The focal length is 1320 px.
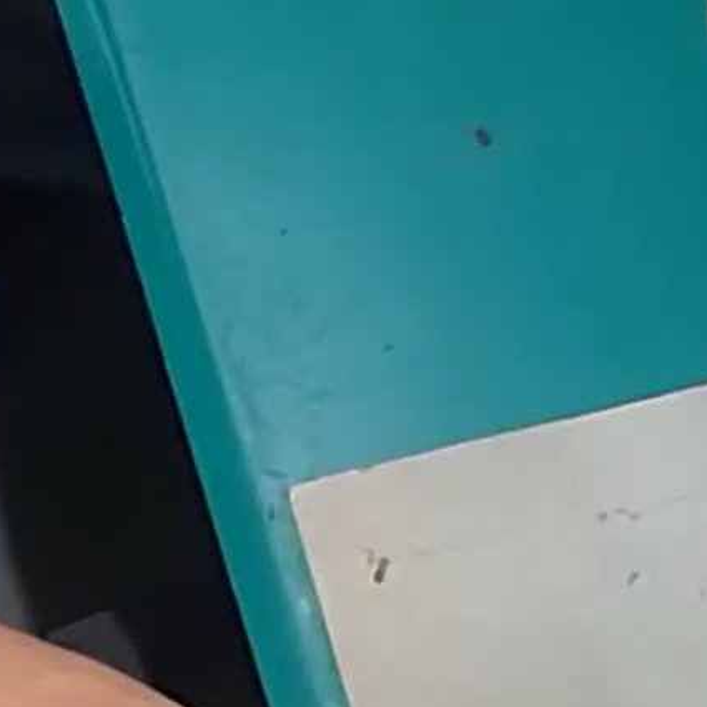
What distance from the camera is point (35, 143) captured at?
74.2 cm

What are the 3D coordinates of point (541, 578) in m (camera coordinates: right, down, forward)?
(0.042, 0.051, 0.296)

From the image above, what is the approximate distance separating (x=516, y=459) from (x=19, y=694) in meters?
0.125

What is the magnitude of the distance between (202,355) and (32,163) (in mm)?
480

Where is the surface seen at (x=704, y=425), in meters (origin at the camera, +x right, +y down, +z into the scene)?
(0.083, 0.017, 0.314)

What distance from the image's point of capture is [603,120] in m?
0.347

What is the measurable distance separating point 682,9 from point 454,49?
0.208 ft

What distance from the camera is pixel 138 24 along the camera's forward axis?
1.138 ft

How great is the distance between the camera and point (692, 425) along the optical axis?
1.027ft

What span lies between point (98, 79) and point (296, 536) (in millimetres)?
132

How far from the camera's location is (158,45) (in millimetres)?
346

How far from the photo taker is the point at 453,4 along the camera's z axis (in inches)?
14.30

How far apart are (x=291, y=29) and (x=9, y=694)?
0.627ft

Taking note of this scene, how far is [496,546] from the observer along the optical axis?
0.297m

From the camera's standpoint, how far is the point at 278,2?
0.355 m

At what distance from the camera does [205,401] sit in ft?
1.019

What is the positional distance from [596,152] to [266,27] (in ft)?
0.298

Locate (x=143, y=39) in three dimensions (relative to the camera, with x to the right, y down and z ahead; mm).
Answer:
(-54, -80, 345)
